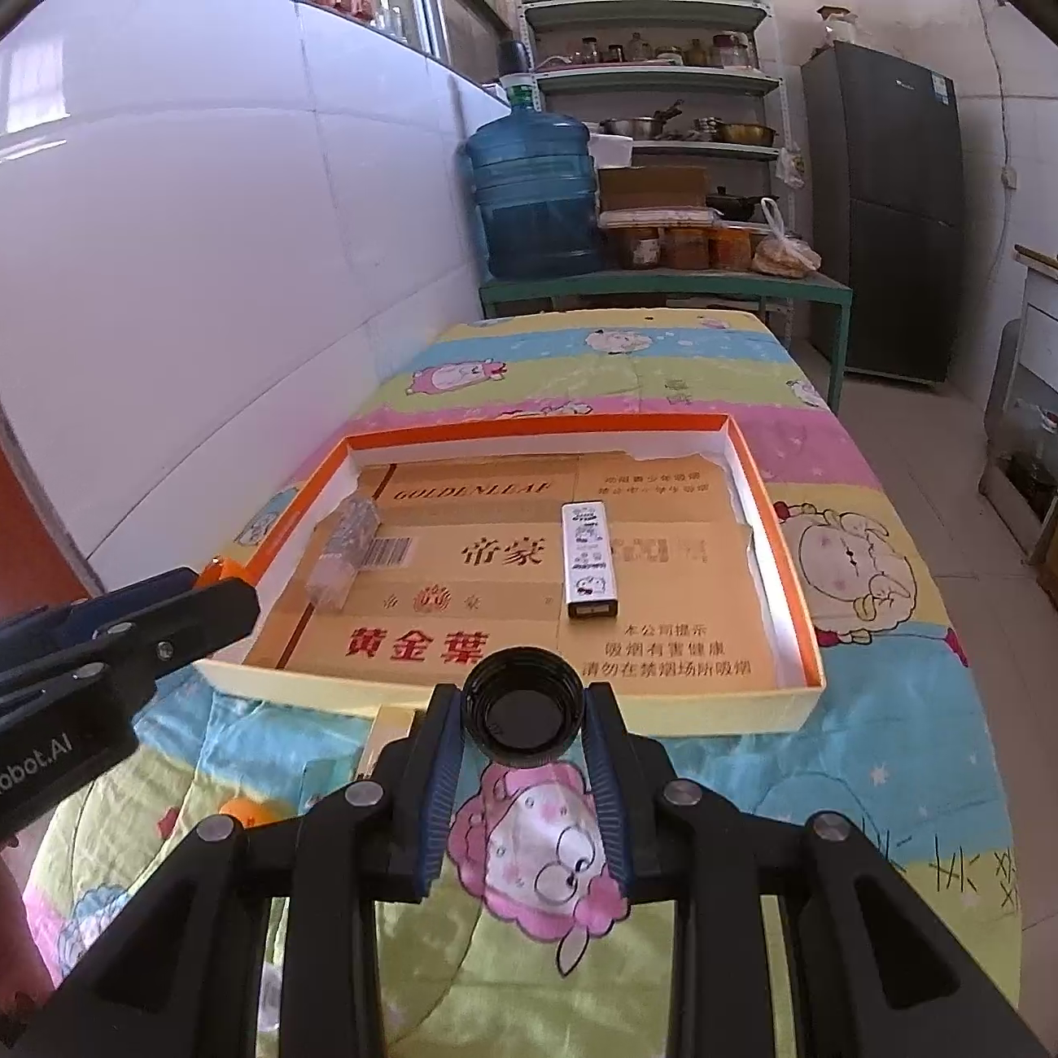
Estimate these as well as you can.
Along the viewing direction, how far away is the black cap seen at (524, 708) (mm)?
122 mm.
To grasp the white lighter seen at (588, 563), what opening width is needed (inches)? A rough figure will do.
1 in.
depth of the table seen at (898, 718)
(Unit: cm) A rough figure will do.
17 cm.
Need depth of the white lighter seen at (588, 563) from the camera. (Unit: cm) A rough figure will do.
26 cm.
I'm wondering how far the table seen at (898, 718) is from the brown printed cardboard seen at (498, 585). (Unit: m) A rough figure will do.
0.22 m.
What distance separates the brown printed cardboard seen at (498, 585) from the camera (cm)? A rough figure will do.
27 cm.
